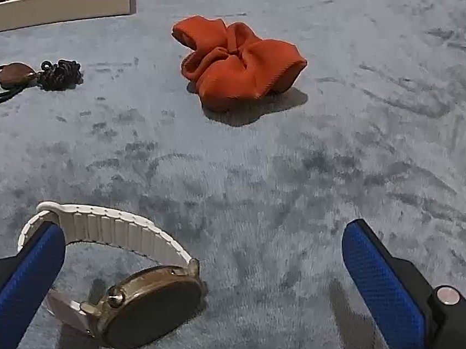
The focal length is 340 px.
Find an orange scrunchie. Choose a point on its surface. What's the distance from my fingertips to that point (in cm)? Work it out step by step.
Where the fingertips would meet: pixel (203, 222), depth ≈ 12.9 cm
Orange scrunchie: pixel (232, 66), depth ≈ 20.8 cm
Forward = object depth - fingertip depth = 20.8 - 12.9 = 7.9 cm
Right of the fingertips ≈ 1.9 cm
Down from the fingertips ≈ -7.6 cm
Straight-line distance = √(forward² + right² + down²) = √(7.9² + 1.9² + (-7.6)²) = 11.1 cm
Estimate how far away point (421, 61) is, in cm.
29.0
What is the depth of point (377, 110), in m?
0.235
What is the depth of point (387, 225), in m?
0.162
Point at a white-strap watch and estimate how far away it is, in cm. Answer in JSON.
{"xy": [150, 303], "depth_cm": 10.6}
